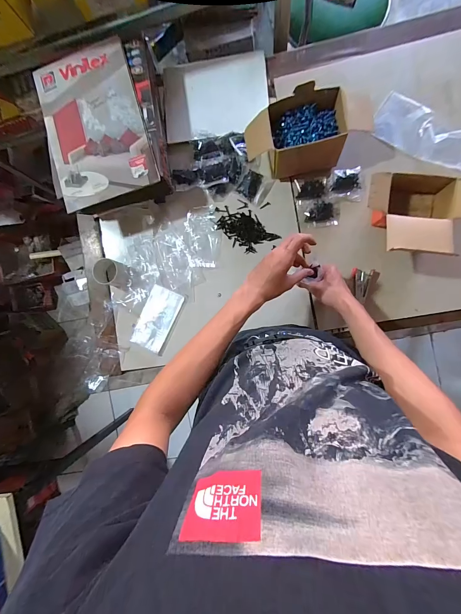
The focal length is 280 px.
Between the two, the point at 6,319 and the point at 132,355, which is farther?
the point at 6,319

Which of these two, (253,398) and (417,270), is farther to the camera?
(417,270)

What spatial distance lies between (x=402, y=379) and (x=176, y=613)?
1.222 feet

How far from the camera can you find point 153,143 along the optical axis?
0.58 m

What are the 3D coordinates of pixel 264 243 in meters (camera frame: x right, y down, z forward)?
(0.080, -0.147, 0.649)

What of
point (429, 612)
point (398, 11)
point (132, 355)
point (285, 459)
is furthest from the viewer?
point (398, 11)

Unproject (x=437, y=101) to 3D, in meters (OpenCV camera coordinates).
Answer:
(0.465, -0.461, 0.627)

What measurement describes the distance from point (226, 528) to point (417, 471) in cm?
15.0

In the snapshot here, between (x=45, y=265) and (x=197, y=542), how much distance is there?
1.68 m

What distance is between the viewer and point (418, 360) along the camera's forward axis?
4.387 feet

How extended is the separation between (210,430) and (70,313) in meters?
1.45

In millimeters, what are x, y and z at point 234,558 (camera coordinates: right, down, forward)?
(2, 139, 154)

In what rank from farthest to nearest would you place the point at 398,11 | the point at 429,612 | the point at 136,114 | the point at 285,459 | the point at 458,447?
the point at 398,11
the point at 136,114
the point at 458,447
the point at 285,459
the point at 429,612

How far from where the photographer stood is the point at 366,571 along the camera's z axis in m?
0.15

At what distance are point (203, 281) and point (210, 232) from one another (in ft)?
0.38

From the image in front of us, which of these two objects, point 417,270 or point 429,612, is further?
point 417,270

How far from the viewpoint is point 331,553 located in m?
0.16

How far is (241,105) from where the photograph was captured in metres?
0.66

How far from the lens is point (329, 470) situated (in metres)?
0.22

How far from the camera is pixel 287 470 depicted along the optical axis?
20.5cm

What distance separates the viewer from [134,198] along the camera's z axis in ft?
2.08

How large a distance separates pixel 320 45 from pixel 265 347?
0.72m

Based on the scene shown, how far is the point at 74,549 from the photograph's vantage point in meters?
0.19
